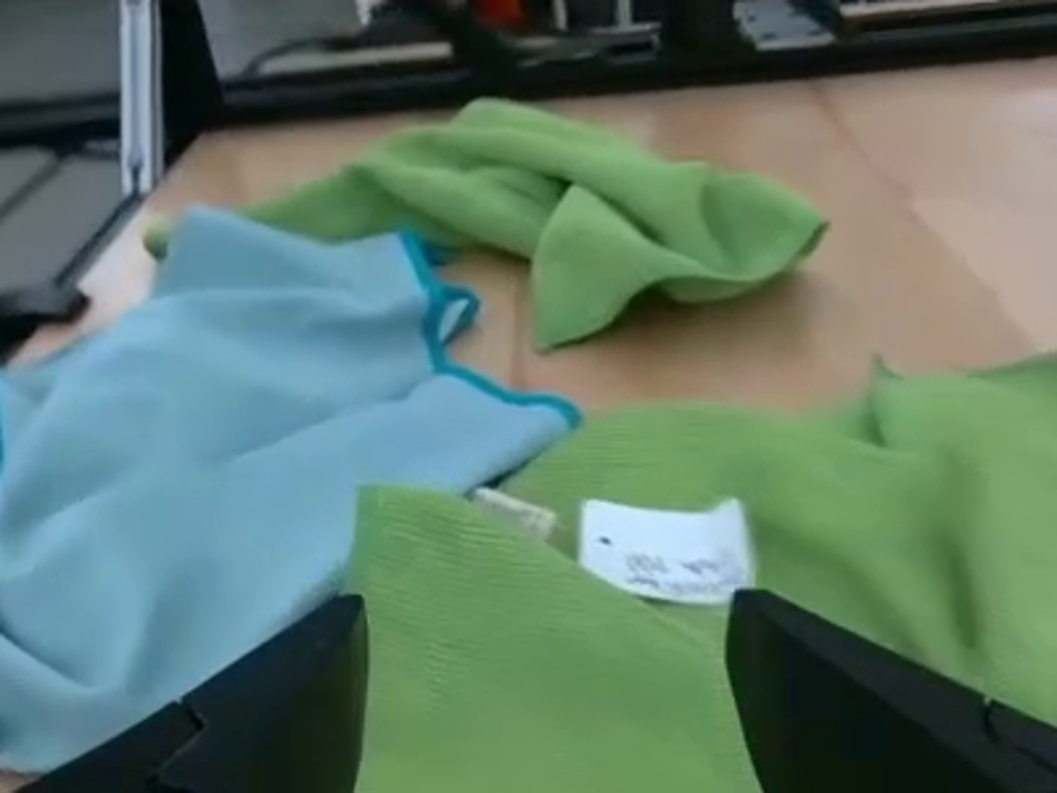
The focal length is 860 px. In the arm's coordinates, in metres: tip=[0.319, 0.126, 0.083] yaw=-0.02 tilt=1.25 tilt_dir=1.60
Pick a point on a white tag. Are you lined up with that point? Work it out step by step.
White tag: at (667, 551)
Going straight down, the gripper lands: below the picture
Offset right in the picture ≈ 0.035 m
Offset up in the picture ≈ 0.105 m
Picture right, in the arm's axes = (cos(yaw), sin(yaw)) = (cos(-0.02), sin(-0.02)) = (1.000, -0.020)
Picture up, in the arm's axes = (-sin(yaw), cos(yaw)) = (0.020, 1.000)
Move = offset right * picture right + offset up * picture up = 0.035 * (1.000, -0.020) + 0.105 * (0.020, 1.000) = (0.037, 0.104) m
Goal = tip + move = (0.319, 0.126) + (0.037, 0.104) = (0.356, 0.230) m
Length of the move = sqrt(0.037^2 + 0.104^2) = 0.110 m
Lined up (within 0.02 m)? 0.110 >= 0.02, so no
